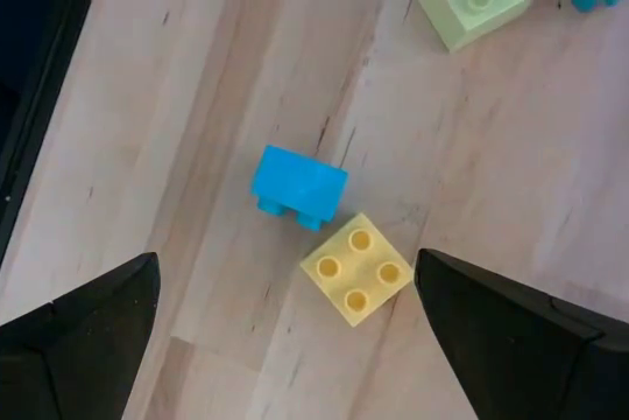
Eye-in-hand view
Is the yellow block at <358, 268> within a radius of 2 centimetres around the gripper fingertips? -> no
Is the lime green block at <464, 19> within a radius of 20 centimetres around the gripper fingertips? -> yes
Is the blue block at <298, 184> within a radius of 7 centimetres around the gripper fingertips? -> yes
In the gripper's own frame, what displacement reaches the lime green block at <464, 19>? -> right 6.7 centimetres / up 7.3 centimetres / forward 6.6 centimetres
